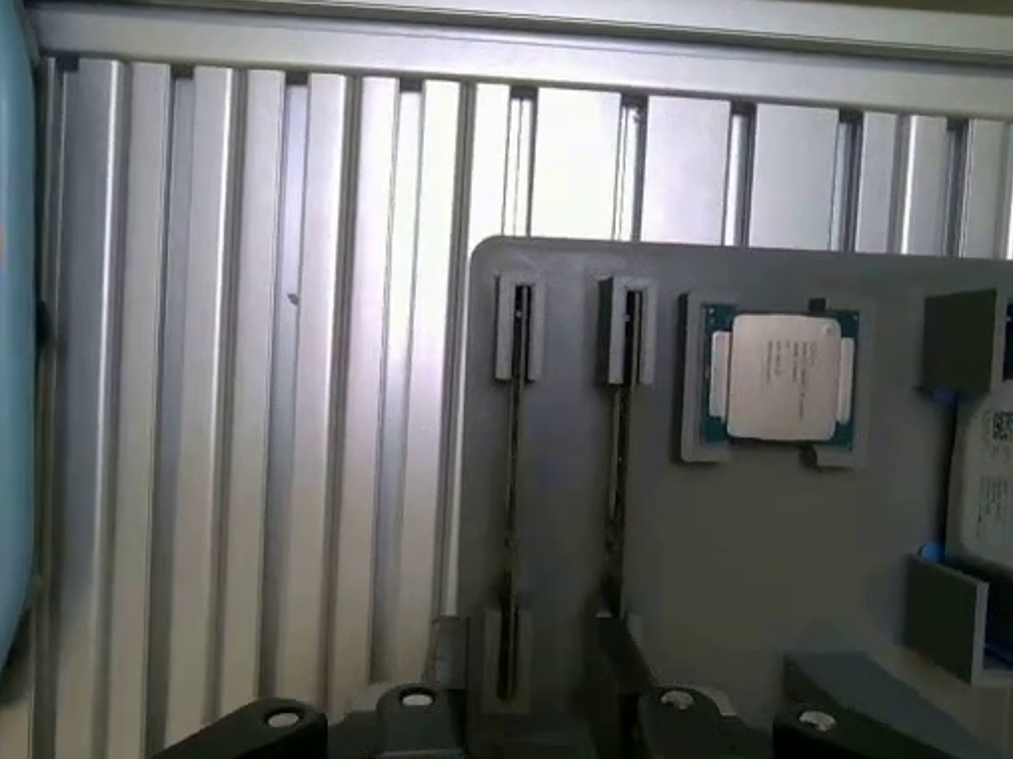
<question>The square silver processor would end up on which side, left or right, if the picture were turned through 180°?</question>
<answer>left</answer>
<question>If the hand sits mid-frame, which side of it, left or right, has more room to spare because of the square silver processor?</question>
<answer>left</answer>
